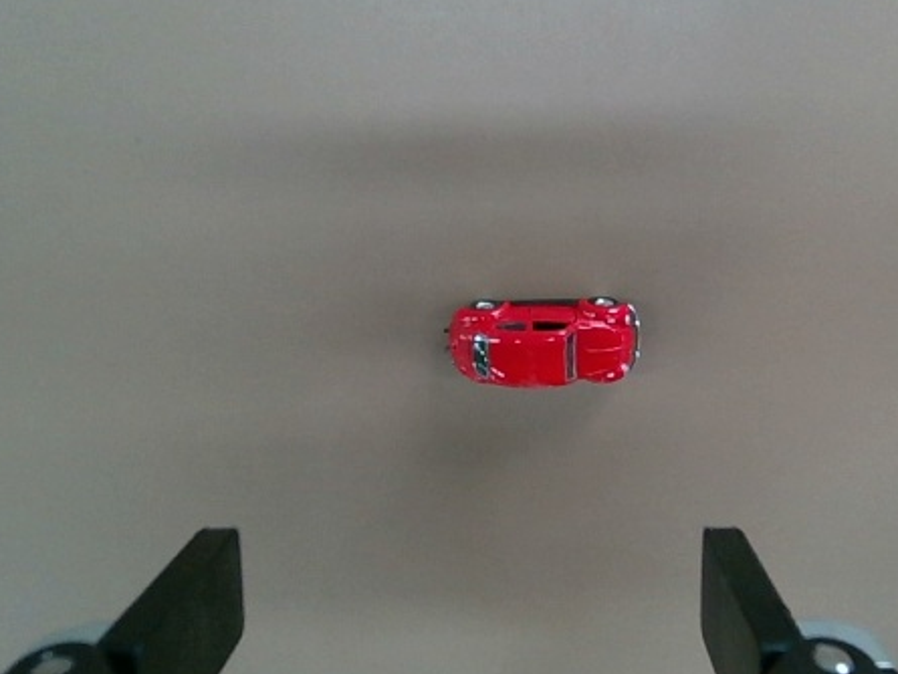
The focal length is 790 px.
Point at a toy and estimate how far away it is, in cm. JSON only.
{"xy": [545, 344], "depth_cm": 40.7}
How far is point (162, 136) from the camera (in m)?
0.429
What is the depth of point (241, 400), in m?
0.479
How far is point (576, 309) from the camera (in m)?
0.433
